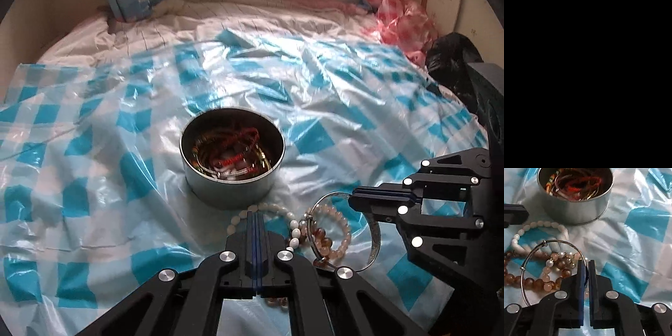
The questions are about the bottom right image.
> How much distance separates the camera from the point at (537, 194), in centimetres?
20.8 cm
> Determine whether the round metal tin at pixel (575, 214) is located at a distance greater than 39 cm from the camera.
no
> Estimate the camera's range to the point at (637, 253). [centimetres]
17.5 cm
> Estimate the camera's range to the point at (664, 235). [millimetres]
182 mm
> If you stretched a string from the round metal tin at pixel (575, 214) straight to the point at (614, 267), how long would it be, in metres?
0.076 m
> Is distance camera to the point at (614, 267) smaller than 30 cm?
yes
